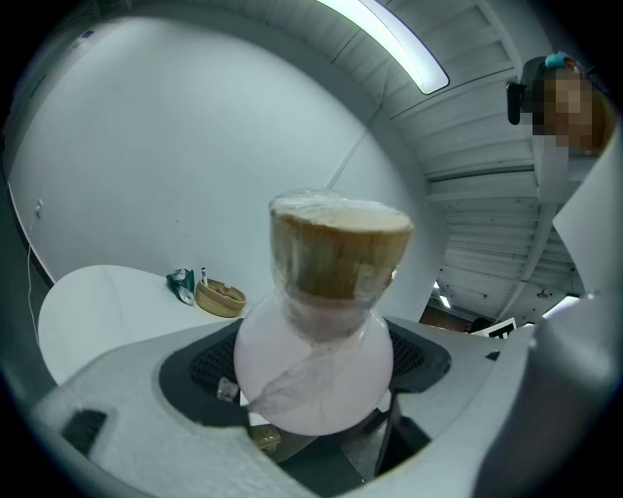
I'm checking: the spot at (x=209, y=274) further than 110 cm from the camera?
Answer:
no
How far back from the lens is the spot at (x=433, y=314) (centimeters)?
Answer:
about 363.7 cm
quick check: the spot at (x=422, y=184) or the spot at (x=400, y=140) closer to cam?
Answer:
the spot at (x=400, y=140)
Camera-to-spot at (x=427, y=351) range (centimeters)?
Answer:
about 6.1 cm
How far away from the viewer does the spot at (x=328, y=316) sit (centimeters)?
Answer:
about 9.4 cm
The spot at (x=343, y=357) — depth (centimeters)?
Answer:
about 8.0 cm
